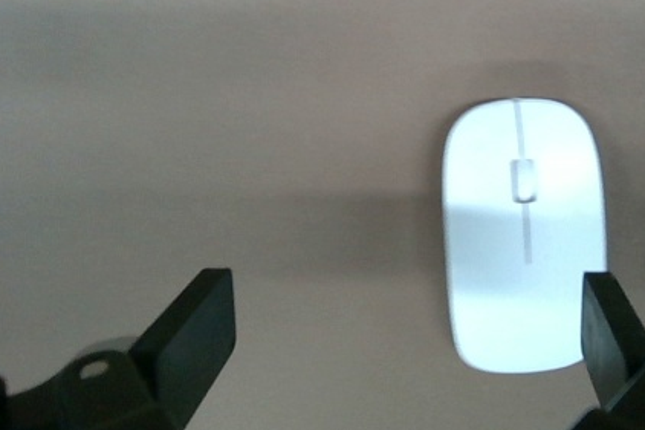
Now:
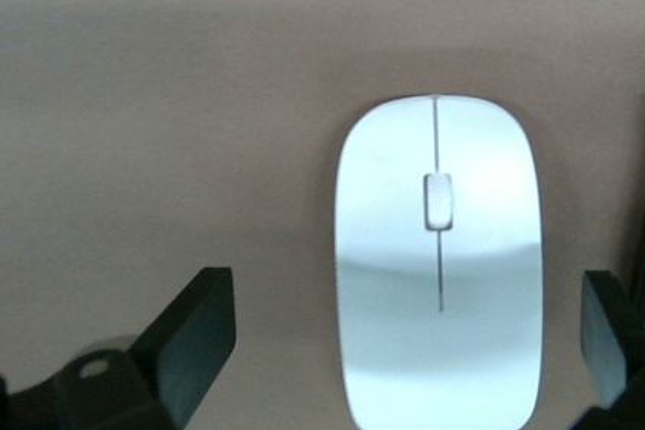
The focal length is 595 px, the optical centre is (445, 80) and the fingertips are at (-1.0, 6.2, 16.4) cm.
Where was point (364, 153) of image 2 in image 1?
[464, 144]
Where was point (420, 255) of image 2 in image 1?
[510, 221]
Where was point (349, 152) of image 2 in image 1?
[451, 144]
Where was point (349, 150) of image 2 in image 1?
[451, 143]
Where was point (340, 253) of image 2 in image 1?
[448, 217]
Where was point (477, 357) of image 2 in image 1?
[555, 297]
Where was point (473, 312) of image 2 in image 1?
[551, 264]
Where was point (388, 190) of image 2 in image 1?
[484, 172]
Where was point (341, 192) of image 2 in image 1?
[447, 173]
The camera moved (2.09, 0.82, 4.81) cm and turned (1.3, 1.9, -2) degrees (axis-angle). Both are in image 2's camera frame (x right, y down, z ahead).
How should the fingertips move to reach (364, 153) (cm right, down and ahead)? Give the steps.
Match in image 1: (464, 144)
Lens distortion: small
Without the rotation = (464, 144) rotated by (-1.3, -1.9, 2) degrees = (442, 158)
Parallax in x = 442 - 364 = 78 px
Pixels from centre = 442 - 445 = -3 px
Depth = (focal length * move right - pixels from centre * move ahead) / parallax = (595 * 2.09 - (-3) * 4.81) / 78 = (1243.55 - (-14.43)) / 78 = 1257.98 / 78 = 16.1 cm
Right of the camera = (x - centre x) * depth / focal length = (364 - 445) * 16.1 / 595 = -2.2 cm
Down from the camera = (y - centre y) * depth / focal length = (153 - 80) * 16.1 / 595 = 2.0 cm
From the fingertips = (right, down, depth) - fingertips = (-2.2, 2.0, 16.1) - (-1.0, 6.2, 16.4) = (-1.2, -4.2, -0.3) cm
If I closed now, would that point be between the fingertips? no
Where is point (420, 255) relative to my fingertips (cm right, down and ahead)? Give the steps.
Match in image 1: (510, 221)
Lens distortion: small
Without the rotation = (510, 221) rotated by (-1.3, -1.9, 2) degrees = (485, 237)
Parallax in x = 485 - 420 = 65 px
Pixels from centre = 485 - 445 = 40 px
Depth = (focal length * move right - pixels from centre * move ahead) / parallax = (595 * 2.09 - 40 * 4.81) / 65 = (1243.55 - 192.4) / 65 = 1051.15 / 65 = 16.2 cm
Right of the camera = (x - centre x) * depth / focal length = (420 - 445) * 16.2 / 595 = -0.7 cm
Down from the camera = (y - centre y) * depth / focal length = (255 - 80) * 16.2 / 595 = 4.8 cm
From the fingertips = (right, down, depth) - fingertips = (-0.7, 4.8, 16.2) - (-1.0, 6.2, 16.4) = (0.3, -1.4, -0.2) cm
If I closed now, would that point be between the fingertips? maybe
